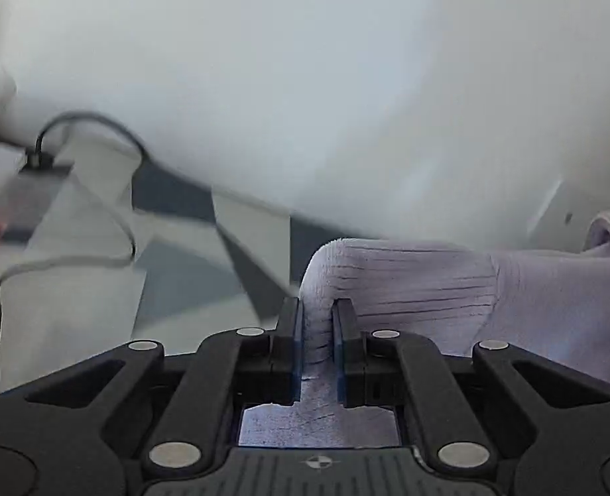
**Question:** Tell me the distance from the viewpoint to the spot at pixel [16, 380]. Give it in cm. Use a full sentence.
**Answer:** The distance from the camera to the spot at pixel [16, 380] comes out to 29.4 centimetres.

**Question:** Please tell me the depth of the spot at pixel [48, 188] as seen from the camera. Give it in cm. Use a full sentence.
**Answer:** From where the picture was taken, the spot at pixel [48, 188] is about 45.1 centimetres away.

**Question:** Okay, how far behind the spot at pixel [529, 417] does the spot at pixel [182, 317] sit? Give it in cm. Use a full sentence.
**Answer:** Relative to the camera, the spot at pixel [182, 317] is deeper than the spot at pixel [529, 417] by 33.0 centimetres.

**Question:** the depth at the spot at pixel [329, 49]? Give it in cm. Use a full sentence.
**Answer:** Seen from the camera, the spot at pixel [329, 49] lies at a depth of 45.6 centimetres.

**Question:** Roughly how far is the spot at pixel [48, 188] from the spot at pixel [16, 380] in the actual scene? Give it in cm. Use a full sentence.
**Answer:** The actual distance between the spot at pixel [48, 188] and the spot at pixel [16, 380] is close to 22.6 centimetres.

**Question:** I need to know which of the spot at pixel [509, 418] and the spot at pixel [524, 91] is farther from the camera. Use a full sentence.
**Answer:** Depth comparison of the spot at pixel [509, 418] and the spot at pixel [524, 91]: the farther is the spot at pixel [524, 91].

